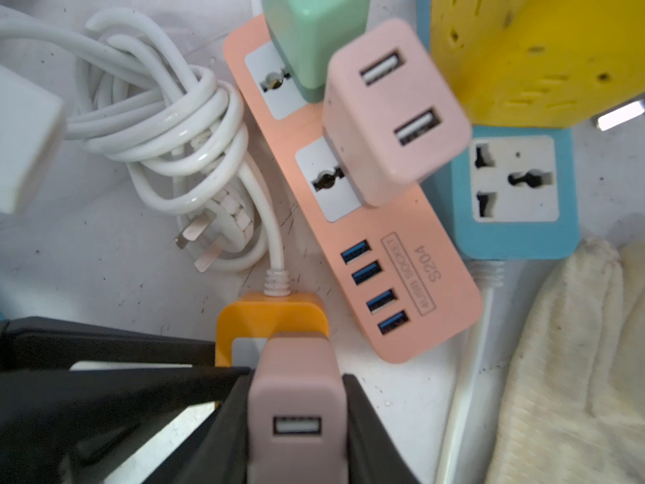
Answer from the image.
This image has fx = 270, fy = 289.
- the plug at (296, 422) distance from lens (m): 0.070
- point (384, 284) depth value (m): 0.119
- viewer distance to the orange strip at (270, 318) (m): 0.115
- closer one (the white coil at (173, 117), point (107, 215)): white coil at (173, 117)
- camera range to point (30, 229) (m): 0.146
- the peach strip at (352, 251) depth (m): 0.122
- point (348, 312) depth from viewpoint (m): 0.148
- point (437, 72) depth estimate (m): 0.075
